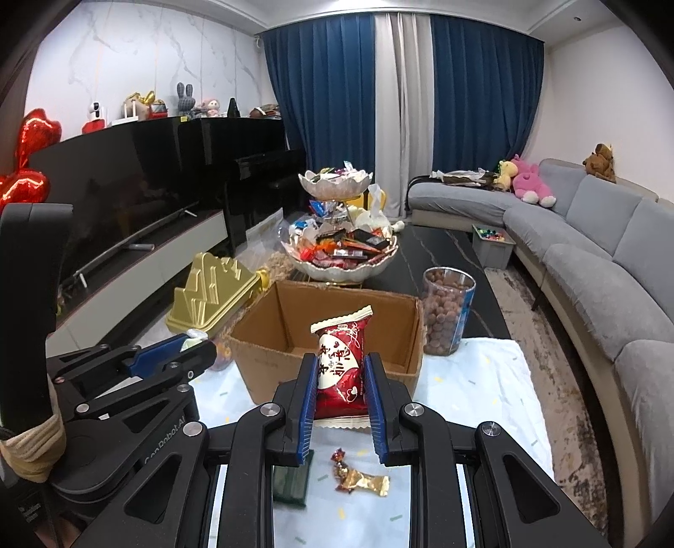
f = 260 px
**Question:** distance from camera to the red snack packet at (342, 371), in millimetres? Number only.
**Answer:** 111

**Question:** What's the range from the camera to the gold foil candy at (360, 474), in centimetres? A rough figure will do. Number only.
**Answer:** 27

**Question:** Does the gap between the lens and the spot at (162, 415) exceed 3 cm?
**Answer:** yes

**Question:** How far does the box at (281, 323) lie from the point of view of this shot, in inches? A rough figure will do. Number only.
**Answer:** 18

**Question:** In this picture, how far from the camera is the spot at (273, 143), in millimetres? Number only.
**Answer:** 2346

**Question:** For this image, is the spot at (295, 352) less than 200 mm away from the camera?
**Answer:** no

